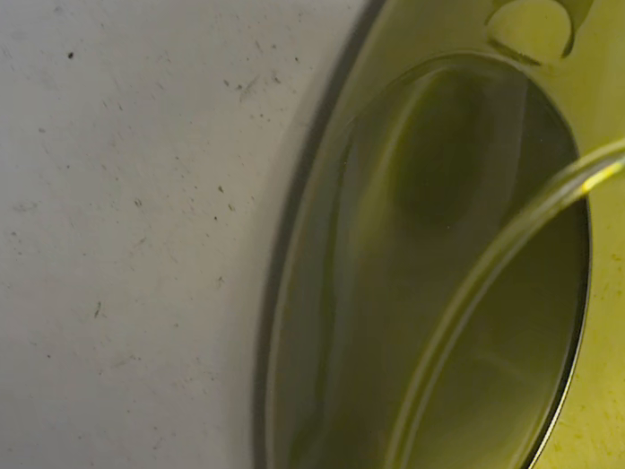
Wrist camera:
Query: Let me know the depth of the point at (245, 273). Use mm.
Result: Roughly 195mm from the viewpoint.
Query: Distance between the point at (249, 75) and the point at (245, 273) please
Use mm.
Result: I get 58mm.
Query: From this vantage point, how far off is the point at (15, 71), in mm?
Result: Estimated at 202mm.
